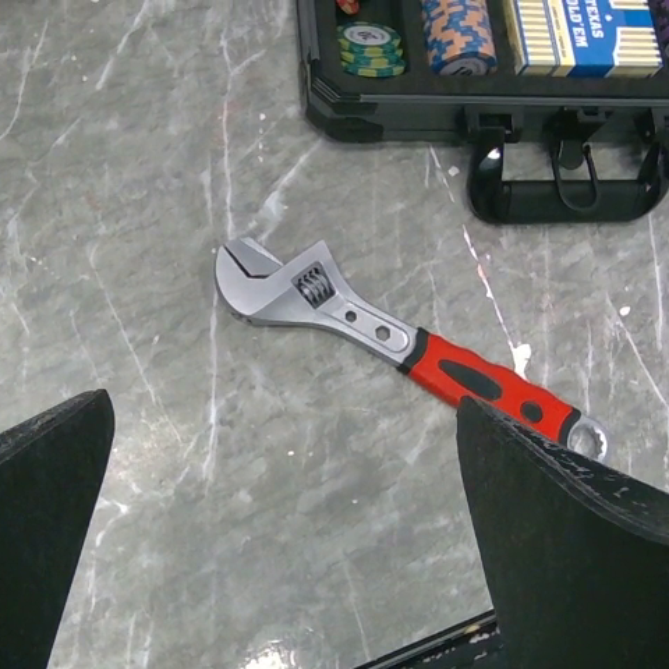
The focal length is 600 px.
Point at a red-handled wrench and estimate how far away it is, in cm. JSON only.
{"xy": [297, 293], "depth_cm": 34.3}
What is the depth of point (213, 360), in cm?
34.2
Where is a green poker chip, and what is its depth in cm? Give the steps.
Location: (371, 41)
Opposite edges: (338, 35), (400, 44)
Span in pixels = √((400 - 338)² + (44 - 35)²) = 63 px
Physical span ≈ 3.7 cm
Depth = focal length · physical span / span in pixels = 600 · 3.7 / 63 = 35.2 cm
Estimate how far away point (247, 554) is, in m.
0.32
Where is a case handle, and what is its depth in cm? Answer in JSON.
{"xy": [556, 201], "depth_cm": 37.0}
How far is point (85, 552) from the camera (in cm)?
31.1
